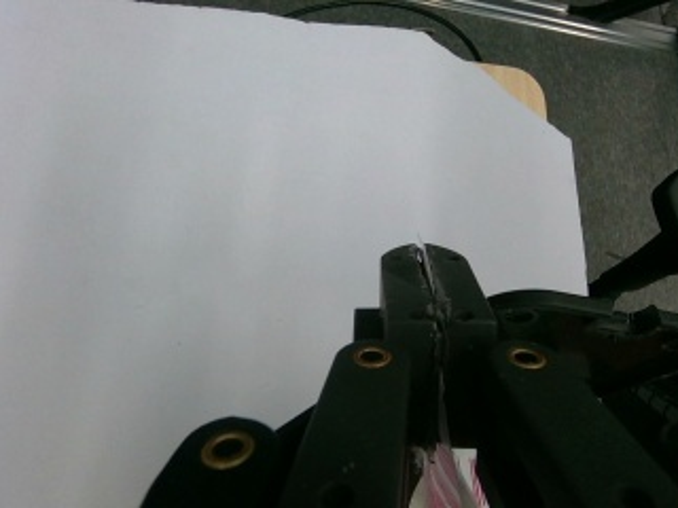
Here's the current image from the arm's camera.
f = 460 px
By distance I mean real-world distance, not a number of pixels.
the spot at x=174, y=208 to the spot at x=280, y=350 dist	10 cm.
dist the spot at x=49, y=422 to the spot at x=92, y=276	7 cm.
sensor-to-spot at x=280, y=350 distance	25 cm.
estimated depth of the spot at x=132, y=96	28 cm.
proximity winner the spot at x=615, y=343 vs the spot at x=49, y=422	The spot at x=615, y=343.
depth to the spot at x=174, y=208	26 cm.
the spot at x=615, y=343–the spot at x=320, y=316 distance	18 cm.
